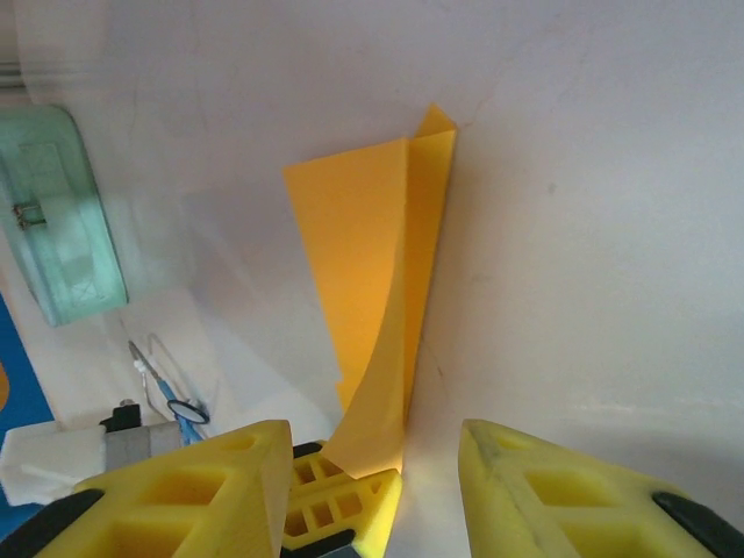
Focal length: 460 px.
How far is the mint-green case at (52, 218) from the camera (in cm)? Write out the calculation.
Actual size ≈ 24.4 cm
Edges: (20, 107), (81, 316)
Apparent size = √((81 - 20)² + (316 - 107)²) = 218 px
Depth = focal length · actual size / apparent size = 460 · 24.4 / 218 = 51.5 cm
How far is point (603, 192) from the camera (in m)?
0.104
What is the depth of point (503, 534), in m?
0.065
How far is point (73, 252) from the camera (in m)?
0.532
